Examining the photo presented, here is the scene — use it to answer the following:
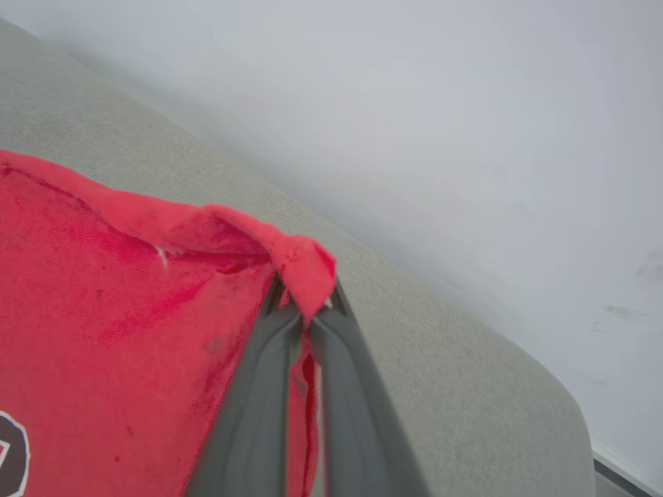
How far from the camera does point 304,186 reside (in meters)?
0.59

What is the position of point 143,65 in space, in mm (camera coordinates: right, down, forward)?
(-337, -329, 570)

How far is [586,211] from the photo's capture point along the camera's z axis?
1.408ft

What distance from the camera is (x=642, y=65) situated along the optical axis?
0.32m

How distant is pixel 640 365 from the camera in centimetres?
53.5

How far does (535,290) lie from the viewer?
531mm

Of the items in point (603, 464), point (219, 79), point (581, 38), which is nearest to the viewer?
point (581, 38)

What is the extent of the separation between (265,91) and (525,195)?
0.39m

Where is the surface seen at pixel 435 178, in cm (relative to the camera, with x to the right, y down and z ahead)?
(14.3, -9.8, 48.4)

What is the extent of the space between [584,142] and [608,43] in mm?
98

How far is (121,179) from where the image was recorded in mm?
347

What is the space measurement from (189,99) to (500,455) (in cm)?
66.4

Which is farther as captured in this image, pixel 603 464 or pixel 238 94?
pixel 603 464

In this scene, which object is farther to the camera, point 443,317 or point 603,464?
point 603,464

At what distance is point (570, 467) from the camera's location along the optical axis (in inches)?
14.07

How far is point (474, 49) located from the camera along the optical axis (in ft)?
1.22

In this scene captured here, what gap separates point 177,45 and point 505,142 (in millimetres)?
505

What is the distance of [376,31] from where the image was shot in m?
0.40

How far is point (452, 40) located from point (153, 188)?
1.195ft

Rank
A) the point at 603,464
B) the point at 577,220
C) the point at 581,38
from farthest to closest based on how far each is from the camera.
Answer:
the point at 603,464 > the point at 577,220 > the point at 581,38

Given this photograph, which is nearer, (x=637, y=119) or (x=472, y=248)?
(x=637, y=119)

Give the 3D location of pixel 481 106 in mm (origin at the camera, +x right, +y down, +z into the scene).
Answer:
(173, -165, 404)

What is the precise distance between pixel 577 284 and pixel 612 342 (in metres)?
0.12
